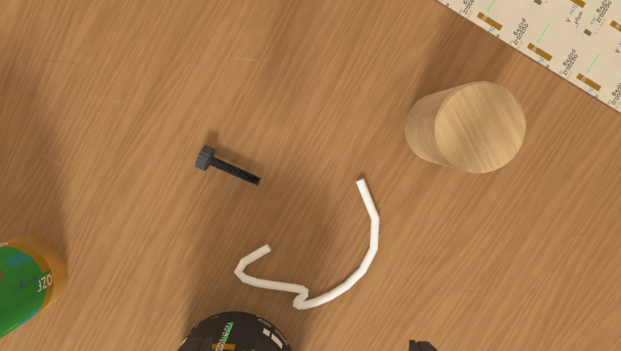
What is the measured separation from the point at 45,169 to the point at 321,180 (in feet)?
0.55

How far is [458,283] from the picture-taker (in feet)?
0.85

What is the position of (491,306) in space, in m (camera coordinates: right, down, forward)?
(0.114, 0.083, 0.261)

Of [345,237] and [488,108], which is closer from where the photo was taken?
[488,108]

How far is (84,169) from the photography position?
0.823 feet

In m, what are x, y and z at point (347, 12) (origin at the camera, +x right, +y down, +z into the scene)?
(0.022, -0.095, 0.241)

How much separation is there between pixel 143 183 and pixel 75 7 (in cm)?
10.9

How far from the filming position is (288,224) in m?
0.26

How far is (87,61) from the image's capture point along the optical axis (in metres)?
0.24

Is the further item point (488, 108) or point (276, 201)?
point (276, 201)

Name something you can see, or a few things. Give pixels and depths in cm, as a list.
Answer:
- cylinder (467, 127): 18.7 cm
- bolt (210, 160): 24.1 cm

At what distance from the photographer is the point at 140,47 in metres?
0.24

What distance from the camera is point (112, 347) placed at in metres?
0.26

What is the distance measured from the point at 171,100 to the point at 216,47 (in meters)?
0.04

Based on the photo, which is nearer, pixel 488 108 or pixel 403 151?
pixel 488 108

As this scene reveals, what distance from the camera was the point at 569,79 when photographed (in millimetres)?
1159

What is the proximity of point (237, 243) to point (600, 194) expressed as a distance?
22.4 cm

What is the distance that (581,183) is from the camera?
25.2 centimetres
